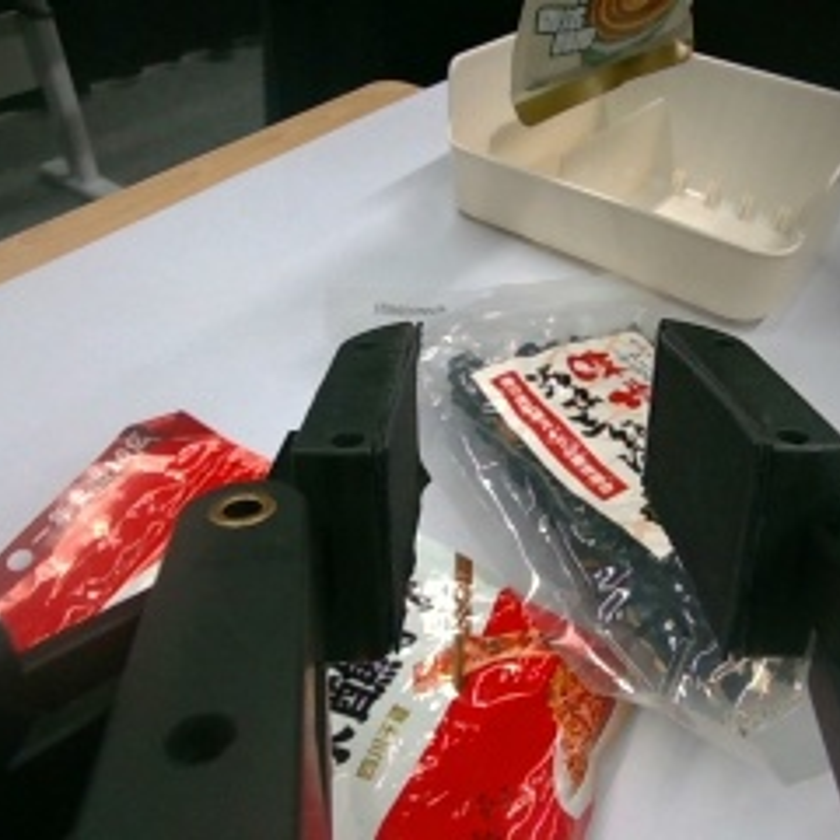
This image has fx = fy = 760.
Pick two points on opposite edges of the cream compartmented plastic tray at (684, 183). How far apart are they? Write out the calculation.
Physical span: about 23.1 cm
Edge pixels: (449, 114), (834, 218)
Span in pixels = sqrt((834 - 449)^2 + (218 - 114)^2) = 399 px
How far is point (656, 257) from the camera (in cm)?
42.1
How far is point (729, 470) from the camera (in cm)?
8.7
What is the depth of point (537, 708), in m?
0.235
